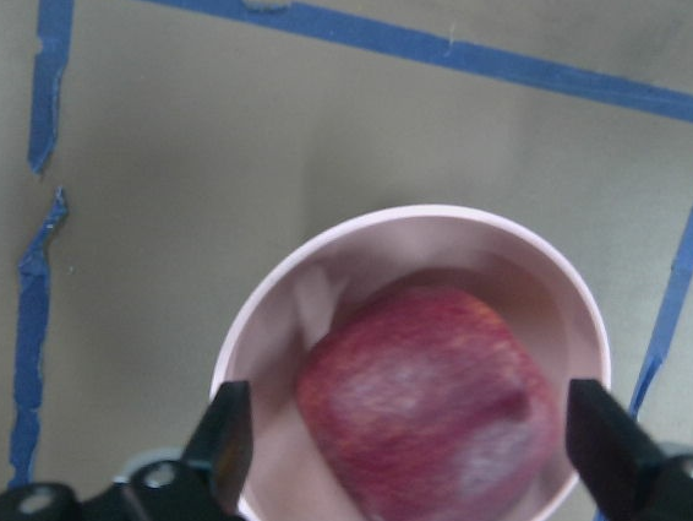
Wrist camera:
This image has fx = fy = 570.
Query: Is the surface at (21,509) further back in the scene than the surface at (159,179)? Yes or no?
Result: No
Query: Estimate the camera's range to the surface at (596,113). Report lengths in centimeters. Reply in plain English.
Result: The depth is 20.9 centimeters.
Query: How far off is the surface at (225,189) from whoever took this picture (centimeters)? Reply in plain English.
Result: Roughly 19.9 centimeters from the viewpoint.
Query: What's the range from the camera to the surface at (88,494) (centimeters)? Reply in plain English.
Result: It's roughly 21.9 centimeters from the lens.
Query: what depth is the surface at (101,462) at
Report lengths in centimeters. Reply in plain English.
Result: Depth: 21.7 centimeters.
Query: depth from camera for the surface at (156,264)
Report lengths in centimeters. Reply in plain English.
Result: Looks like 20.2 centimeters.
